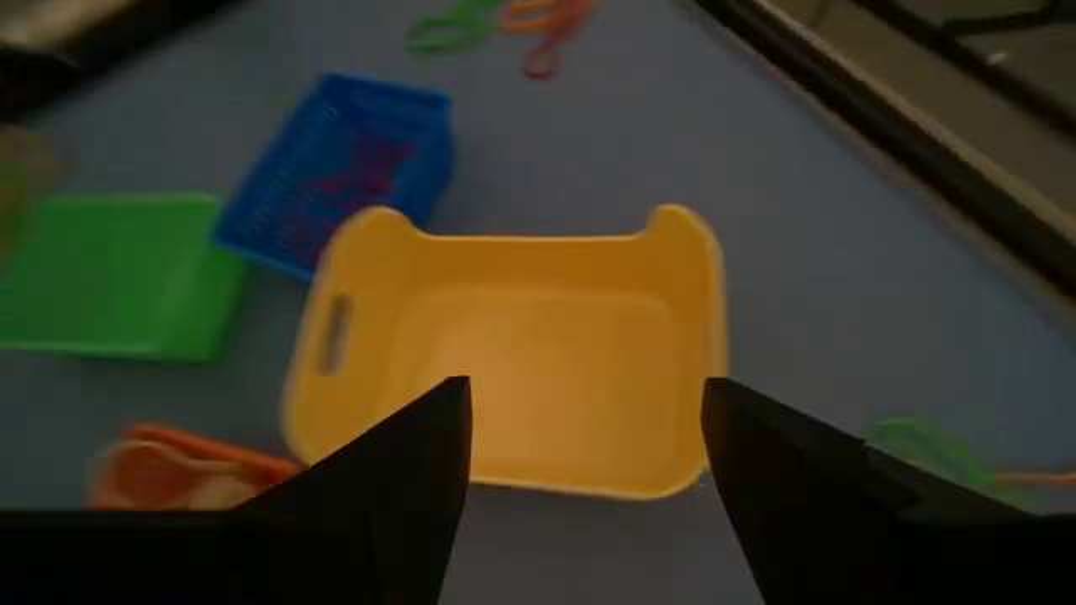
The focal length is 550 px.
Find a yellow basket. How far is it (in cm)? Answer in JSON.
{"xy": [503, 378], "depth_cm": 33.4}
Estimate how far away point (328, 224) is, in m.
0.40
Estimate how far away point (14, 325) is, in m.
0.37
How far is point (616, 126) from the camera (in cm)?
40.2
